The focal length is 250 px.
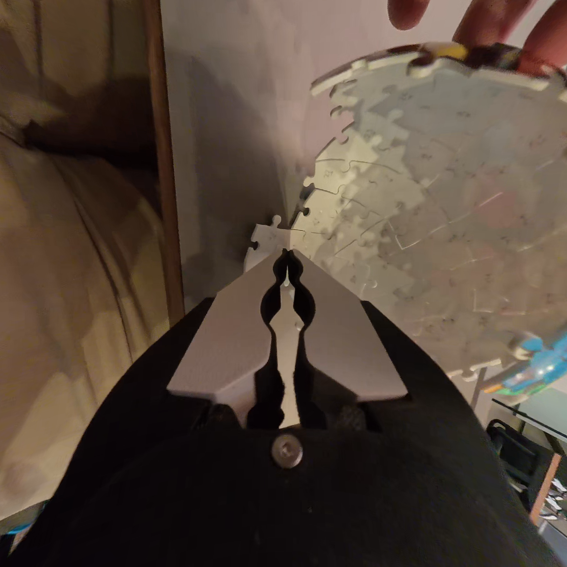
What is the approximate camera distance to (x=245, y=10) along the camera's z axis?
0.357 feet

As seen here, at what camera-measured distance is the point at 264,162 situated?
0.436 feet

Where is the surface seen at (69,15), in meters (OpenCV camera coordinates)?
(-0.091, -0.115, 0.105)

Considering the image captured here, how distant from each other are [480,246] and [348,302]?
0.056 m

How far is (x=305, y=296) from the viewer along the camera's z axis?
0.331ft

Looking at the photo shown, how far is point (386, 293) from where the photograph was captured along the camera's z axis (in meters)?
0.137

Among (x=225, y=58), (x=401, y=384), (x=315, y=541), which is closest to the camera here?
(x=315, y=541)

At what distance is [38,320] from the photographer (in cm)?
10.9

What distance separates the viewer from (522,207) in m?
0.080

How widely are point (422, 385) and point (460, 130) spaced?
0.081 metres

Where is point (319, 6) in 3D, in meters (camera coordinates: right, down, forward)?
(0.019, -0.145, 0.127)

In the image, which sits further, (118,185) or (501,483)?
(118,185)

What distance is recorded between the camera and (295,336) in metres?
0.180

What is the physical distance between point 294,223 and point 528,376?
0.120 meters

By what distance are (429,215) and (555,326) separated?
0.060 metres

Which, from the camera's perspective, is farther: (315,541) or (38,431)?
(38,431)

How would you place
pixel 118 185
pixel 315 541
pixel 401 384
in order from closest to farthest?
1. pixel 315 541
2. pixel 401 384
3. pixel 118 185

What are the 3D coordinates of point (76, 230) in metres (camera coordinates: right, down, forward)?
(-0.102, -0.027, 0.125)

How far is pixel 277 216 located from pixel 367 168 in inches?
2.05

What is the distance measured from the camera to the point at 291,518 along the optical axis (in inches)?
1.67

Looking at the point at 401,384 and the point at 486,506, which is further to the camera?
the point at 401,384

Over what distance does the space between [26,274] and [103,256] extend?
0.035m

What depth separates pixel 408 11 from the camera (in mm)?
84
